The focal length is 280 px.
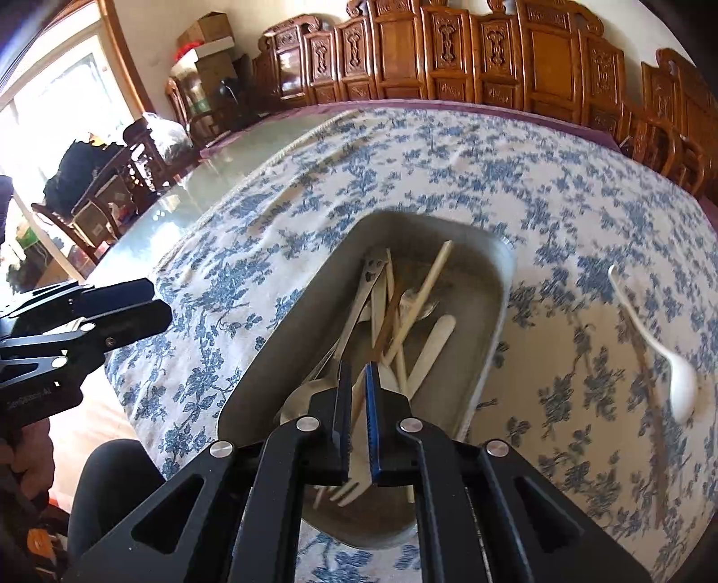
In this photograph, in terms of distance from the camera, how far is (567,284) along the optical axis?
0.196 m

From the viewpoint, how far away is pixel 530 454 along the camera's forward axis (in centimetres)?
13.1

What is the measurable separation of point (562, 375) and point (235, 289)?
312mm

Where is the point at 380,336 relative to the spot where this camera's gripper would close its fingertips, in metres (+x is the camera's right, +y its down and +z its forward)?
(0.015, -0.014, 0.056)

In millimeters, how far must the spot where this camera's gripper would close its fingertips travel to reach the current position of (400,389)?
49

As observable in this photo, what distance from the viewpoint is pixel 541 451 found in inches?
5.10

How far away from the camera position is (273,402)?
0.169 m

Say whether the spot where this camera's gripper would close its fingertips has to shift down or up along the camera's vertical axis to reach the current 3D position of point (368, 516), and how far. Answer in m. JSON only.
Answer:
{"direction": "down", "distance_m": 0.095}

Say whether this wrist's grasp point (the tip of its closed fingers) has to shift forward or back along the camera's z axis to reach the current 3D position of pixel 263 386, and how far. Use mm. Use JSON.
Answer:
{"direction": "forward", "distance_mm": 30}

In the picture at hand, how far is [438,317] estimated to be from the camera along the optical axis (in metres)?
0.203

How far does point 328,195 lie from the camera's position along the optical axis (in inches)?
13.75

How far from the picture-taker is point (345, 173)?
379 millimetres

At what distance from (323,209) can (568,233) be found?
0.293 metres

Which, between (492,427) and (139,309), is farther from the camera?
(492,427)

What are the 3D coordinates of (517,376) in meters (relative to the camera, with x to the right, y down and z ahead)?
(0.111, 0.052, 0.165)

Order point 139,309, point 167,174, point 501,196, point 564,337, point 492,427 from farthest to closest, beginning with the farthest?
point 167,174, point 501,196, point 564,337, point 492,427, point 139,309

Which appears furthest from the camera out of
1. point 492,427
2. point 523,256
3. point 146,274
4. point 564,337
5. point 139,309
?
point 146,274

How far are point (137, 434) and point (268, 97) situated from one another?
1950 millimetres

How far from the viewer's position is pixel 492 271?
0.196 metres

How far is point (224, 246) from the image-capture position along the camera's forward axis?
0.332 m

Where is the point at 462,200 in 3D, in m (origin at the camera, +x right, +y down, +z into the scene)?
(0.122, -0.118, 0.289)

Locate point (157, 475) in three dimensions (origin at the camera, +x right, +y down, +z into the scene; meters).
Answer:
(-0.184, 0.159, 0.167)

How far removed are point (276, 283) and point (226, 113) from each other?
1731 millimetres

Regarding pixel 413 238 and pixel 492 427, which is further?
pixel 413 238

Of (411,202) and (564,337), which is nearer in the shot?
(564,337)

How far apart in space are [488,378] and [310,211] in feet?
0.911

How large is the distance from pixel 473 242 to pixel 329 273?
11.0 cm
